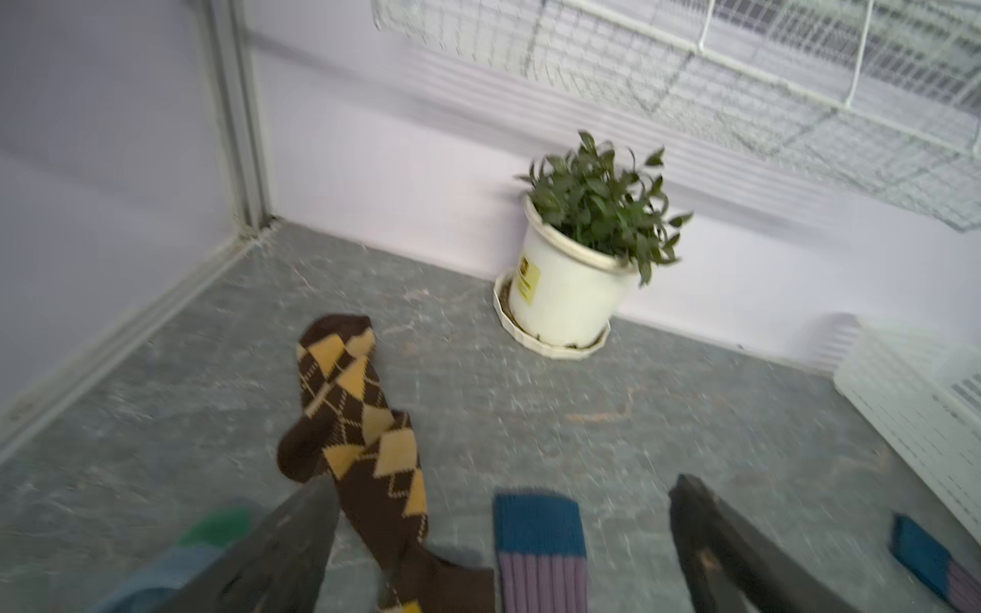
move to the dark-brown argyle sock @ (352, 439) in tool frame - 4.5 inches to the left / 5.2 inches down / 5.5 inches forward.
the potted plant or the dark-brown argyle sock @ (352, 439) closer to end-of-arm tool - The dark-brown argyle sock.
